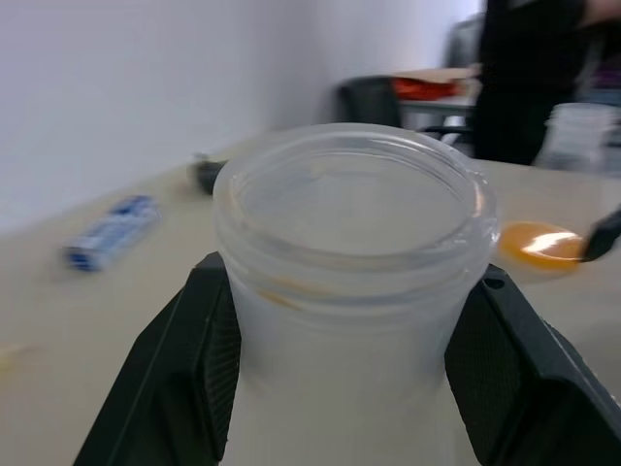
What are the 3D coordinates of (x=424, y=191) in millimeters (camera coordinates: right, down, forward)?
(23, -9, 77)

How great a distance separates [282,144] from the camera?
85 mm

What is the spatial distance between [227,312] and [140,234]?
0.466 meters

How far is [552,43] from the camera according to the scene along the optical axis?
90.1 cm

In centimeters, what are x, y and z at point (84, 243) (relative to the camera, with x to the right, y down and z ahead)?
(-25.4, 0.7, 42.6)

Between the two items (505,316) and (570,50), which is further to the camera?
(570,50)

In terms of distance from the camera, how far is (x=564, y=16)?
34.45 inches

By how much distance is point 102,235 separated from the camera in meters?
0.445

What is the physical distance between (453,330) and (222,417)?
4.7cm

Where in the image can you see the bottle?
[354,290]

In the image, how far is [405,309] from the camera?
62 mm

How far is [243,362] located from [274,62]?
87.8 cm

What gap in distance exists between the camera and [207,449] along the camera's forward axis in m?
0.066

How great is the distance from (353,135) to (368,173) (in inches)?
0.40

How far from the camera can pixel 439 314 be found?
0.219 feet

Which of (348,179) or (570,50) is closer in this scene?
(348,179)

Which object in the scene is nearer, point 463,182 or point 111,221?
point 463,182

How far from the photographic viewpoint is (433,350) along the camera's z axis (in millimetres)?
74
